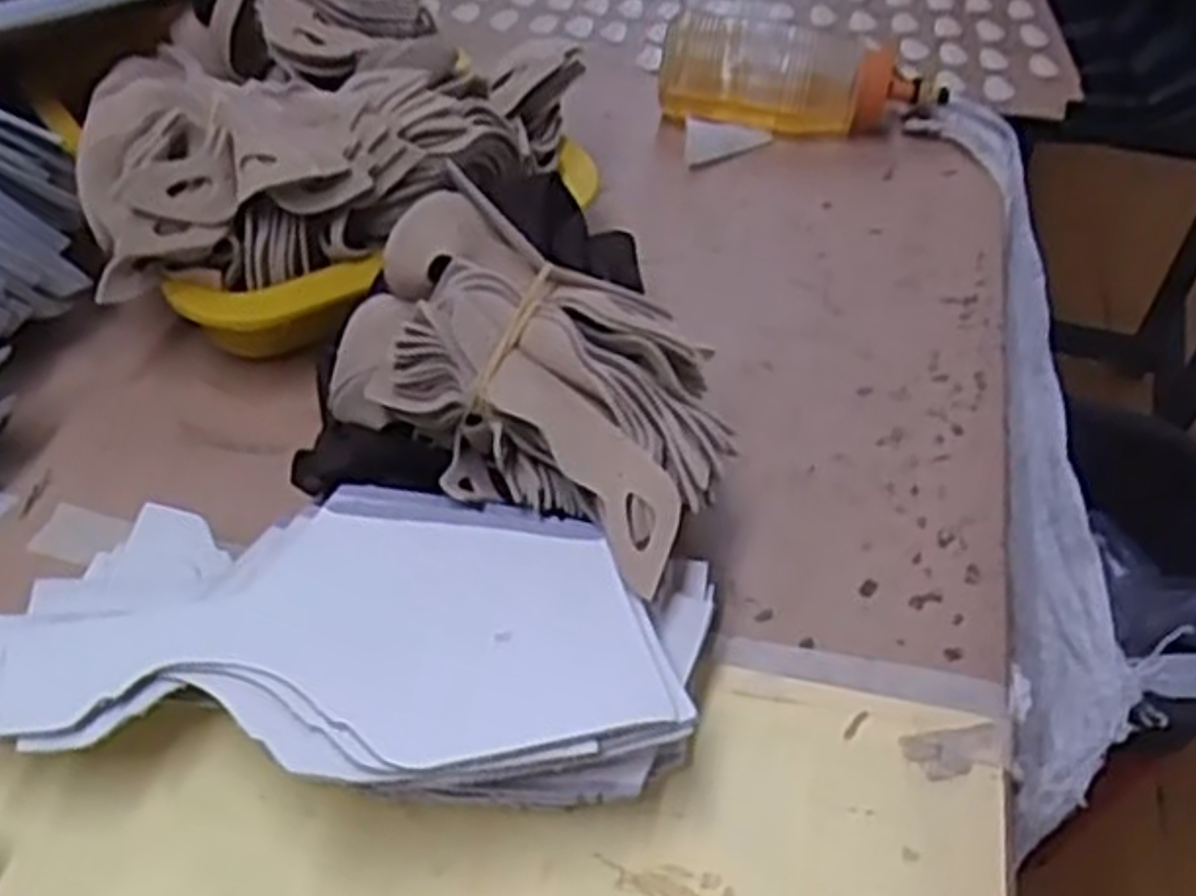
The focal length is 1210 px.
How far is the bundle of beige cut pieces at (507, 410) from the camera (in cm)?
41.7
